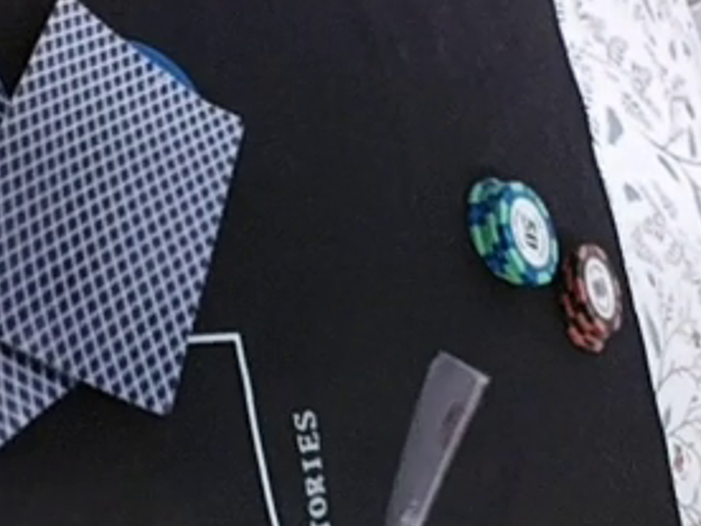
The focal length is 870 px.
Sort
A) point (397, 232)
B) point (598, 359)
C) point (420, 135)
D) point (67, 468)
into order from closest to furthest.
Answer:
point (67, 468) → point (397, 232) → point (420, 135) → point (598, 359)

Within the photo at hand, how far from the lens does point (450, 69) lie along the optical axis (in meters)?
0.34

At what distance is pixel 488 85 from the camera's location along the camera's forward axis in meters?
0.36

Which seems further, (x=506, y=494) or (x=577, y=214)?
(x=577, y=214)

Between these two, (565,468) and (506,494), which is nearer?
(506,494)

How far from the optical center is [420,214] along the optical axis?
0.29 metres

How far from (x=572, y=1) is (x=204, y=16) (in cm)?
29.7

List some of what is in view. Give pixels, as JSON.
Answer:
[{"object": "grey-blue-backed playing card", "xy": [427, 461]}]

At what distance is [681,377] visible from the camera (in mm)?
445

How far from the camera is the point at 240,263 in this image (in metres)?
0.23

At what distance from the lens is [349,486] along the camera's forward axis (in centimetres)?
23.4

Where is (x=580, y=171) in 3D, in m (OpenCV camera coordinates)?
(0.110, -0.044, 0.405)

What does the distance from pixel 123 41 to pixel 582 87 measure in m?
0.30

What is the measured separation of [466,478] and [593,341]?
0.367 ft

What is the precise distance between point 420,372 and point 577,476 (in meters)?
0.10

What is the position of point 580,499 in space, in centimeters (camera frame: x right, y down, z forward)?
(9.1, 9.4, 32.6)

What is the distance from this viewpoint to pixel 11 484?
16.2 cm

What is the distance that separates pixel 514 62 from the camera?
38.3cm
